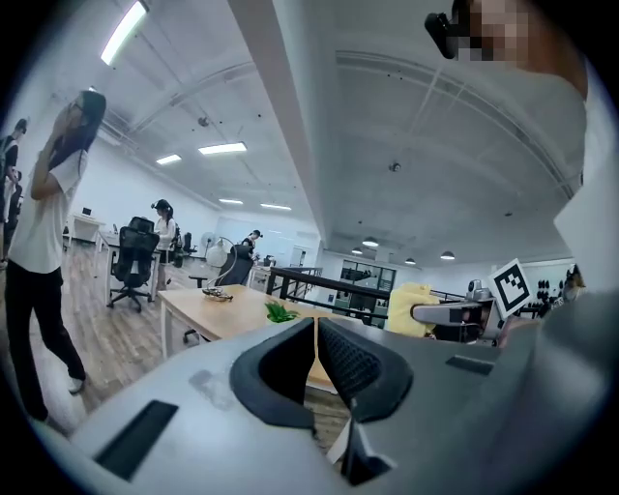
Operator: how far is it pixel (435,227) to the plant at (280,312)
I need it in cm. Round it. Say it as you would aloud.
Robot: Six hundred twelve centimetres
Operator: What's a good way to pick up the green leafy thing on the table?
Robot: Grip it gently, without crushing the leaves.
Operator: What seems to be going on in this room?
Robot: People seem to be working with hand-held grippers and headgear around tables in a large open room.
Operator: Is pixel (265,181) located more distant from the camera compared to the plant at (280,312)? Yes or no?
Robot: Yes
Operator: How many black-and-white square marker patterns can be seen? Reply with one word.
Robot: One
